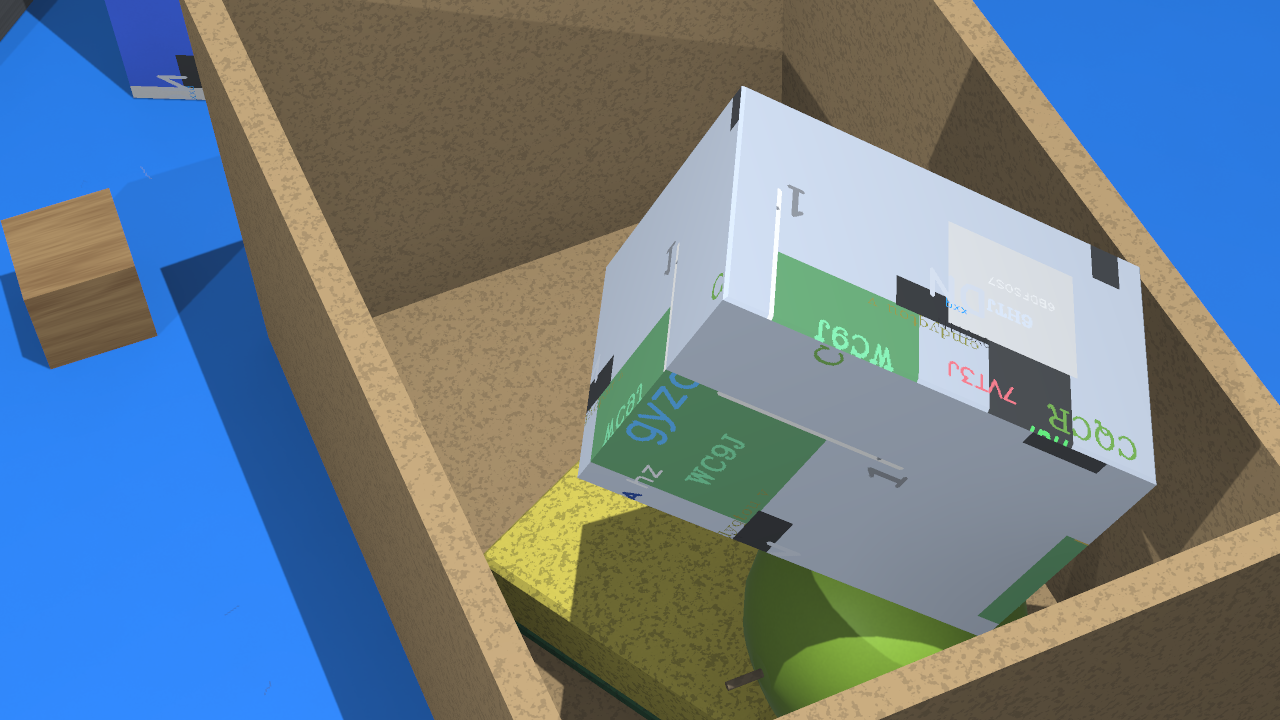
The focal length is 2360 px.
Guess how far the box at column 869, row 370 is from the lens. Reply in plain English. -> From the look of it, the box at column 869, row 370 is 0.518 meters from the camera.
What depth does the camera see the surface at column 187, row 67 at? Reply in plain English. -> The distance between the camera and the surface at column 187, row 67 comes out to 0.868 meters.
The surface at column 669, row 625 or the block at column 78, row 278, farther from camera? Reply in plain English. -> Out of the surface at column 669, row 625 and the block at column 78, row 278, the one further from the camera is the block at column 78, row 278.
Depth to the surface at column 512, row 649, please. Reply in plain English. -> Along the camera's viewing axis, the surface at column 512, row 649 is 0.537 meters out.
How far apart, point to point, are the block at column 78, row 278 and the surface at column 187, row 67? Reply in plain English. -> Straight-line distance, the block at column 78, row 278 to the surface at column 187, row 67: 0.119 meters.
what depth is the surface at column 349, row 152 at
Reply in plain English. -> The distance from the camera to the surface at column 349, row 152 is 0.747 meters.
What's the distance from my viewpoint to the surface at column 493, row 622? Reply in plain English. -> The estimated depth of the surface at column 493, row 622 from the camera is 0.541 meters.
